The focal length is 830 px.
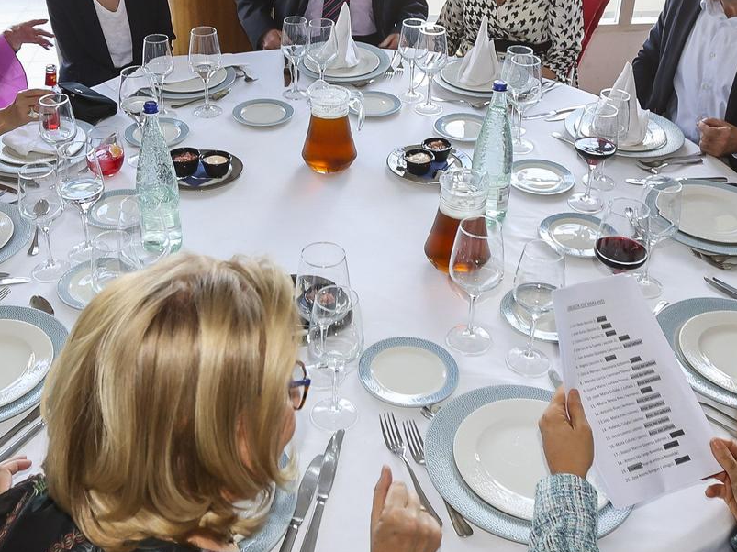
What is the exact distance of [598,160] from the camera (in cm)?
195

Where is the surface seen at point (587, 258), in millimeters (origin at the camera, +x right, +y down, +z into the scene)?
(440, -45, 1720)

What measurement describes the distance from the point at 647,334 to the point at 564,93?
56.1 inches

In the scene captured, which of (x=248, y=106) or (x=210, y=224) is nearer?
(x=210, y=224)

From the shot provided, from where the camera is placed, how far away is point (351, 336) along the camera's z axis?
1.37 m

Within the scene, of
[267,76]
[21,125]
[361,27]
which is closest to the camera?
[21,125]

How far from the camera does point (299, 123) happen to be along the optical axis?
2242 mm

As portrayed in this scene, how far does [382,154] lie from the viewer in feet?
6.86

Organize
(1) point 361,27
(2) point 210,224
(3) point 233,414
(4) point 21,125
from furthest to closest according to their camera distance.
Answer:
(1) point 361,27
(4) point 21,125
(2) point 210,224
(3) point 233,414

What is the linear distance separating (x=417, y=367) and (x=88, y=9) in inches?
91.5

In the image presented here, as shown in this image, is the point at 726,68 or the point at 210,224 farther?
the point at 726,68

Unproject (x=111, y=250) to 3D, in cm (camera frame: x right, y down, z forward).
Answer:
(-49, -5, 154)

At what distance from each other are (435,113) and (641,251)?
91cm

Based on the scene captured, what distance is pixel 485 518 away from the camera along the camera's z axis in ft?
3.88

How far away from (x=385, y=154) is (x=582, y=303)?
951 millimetres

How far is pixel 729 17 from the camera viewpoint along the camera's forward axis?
8.75ft

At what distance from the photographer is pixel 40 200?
165 centimetres

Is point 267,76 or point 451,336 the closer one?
point 451,336

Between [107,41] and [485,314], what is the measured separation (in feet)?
7.48

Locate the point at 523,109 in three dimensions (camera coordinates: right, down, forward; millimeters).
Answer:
(438, -484, 2354)

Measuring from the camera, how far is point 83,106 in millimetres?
2202

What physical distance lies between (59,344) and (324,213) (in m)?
0.65

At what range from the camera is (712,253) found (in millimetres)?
1751
